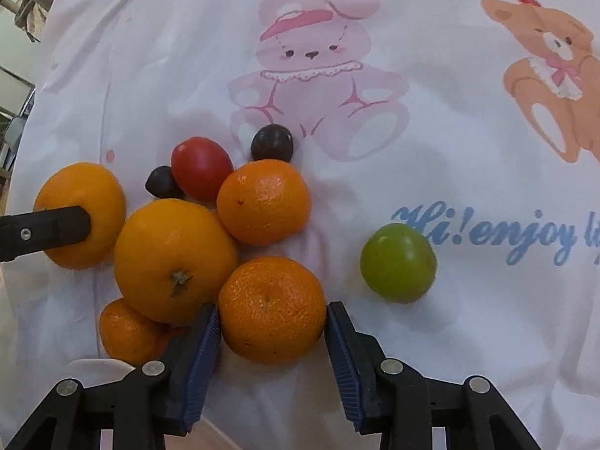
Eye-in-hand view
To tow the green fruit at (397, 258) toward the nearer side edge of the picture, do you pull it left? no
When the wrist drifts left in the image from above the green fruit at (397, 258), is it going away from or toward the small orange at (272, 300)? toward
